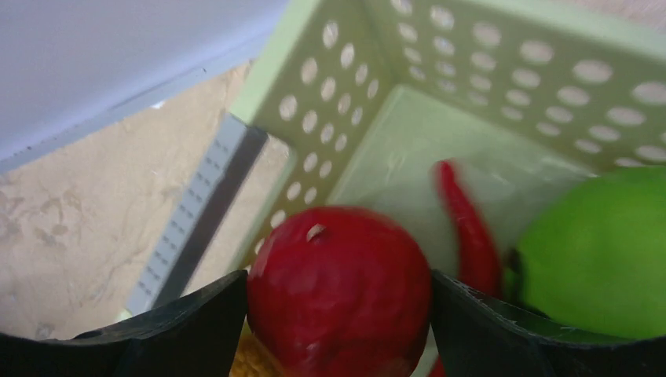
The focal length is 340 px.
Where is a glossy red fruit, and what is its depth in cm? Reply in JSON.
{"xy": [341, 290], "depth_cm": 10.4}
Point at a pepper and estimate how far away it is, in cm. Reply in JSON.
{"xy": [479, 274], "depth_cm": 14.1}
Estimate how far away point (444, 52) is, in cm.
13.2
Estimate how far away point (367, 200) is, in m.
0.175
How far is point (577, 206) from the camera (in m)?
0.098
